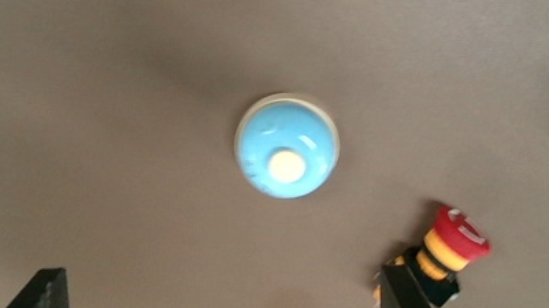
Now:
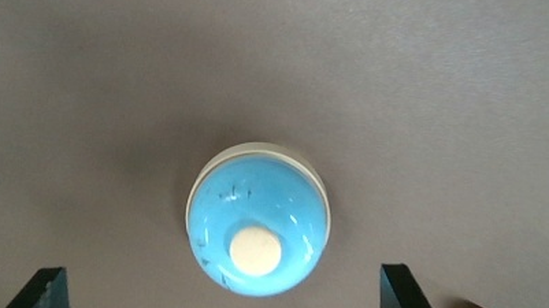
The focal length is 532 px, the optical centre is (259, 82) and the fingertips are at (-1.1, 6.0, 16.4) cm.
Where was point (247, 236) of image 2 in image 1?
[281, 157]
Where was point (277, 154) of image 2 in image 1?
[300, 101]
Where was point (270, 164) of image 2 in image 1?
[296, 109]
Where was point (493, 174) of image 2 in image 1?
[455, 110]
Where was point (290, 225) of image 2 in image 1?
[311, 149]
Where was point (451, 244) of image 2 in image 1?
[424, 161]
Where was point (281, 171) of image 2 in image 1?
[304, 113]
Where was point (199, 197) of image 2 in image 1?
[246, 132]
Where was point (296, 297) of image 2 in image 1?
[314, 198]
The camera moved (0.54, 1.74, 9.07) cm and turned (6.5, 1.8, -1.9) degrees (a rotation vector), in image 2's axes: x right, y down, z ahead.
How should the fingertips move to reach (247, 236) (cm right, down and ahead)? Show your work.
In image 1: (281, 157)
Lens distortion: small
Corrected for the turn = (281, 157) rotated by (-6.5, -1.8, 1.9) degrees = (261, 220)
Disparity in y = 220 - 236 = -16 px
Pixels from centre = 220 - 82 = 138 px
Depth = (focal length * move down - pixels from centre * move ahead) / disparity = (532 * 1.74 - 138 * 9.07) / (-16) = (925.68 - 1251.66) / (-16) = -325.98 / (-16) = 20.4 cm
Right of the camera = (x - centre x) * depth / focal length = (247 - 259) * 20.4 / 532 = -0.5 cm
Down from the camera = (y - centre y) * depth / focal length = (236 - 82) * 20.4 / 532 = 5.9 cm
Offset = (right, down, depth) - fingertips = (-0.5, 5.9, 20.4) - (-1.1, 6.0, 16.4) = (0.6, -0.1, 4.0) cm
Would the fingertips close on that exact spot? no
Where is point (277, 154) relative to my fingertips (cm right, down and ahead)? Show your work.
In image 1: (300, 101)
Lens distortion: small
Corrected for the turn = (300, 101) rotated by (-6.5, -1.8, 1.9) degrees = (282, 163)
Disparity in y = 163 - 154 = 9 px, too small to triangulate
Estimated depth: about 22.2 cm
Right of the camera = (x - centre x) * depth / focal length = (277 - 259) * 22.2 / 532 = 0.8 cm
Down from the camera = (y - centre y) * depth / focal length = (154 - 82) * 22.2 / 532 = 3.0 cm
Offset = (right, down, depth) - fingertips = (0.8, 3.0, 22.2) - (-1.1, 6.0, 16.4) = (1.9, -3.0, 5.8) cm
Would the fingertips close on that exact spot? no
